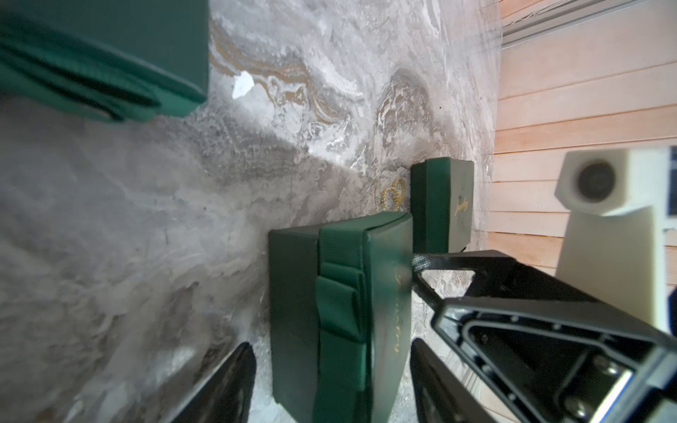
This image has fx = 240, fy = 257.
Of two statements, 'the marble at (139, 212) is left of the centre' and 'the marble at (139, 212) is right of the centre', which is false, the second or the first?
(A) the first
(B) the second

B

Nudging the marble at (139, 212) so it sits further from the image's vertical centre line means moving it which way, left or right?
(A) right
(B) left

B

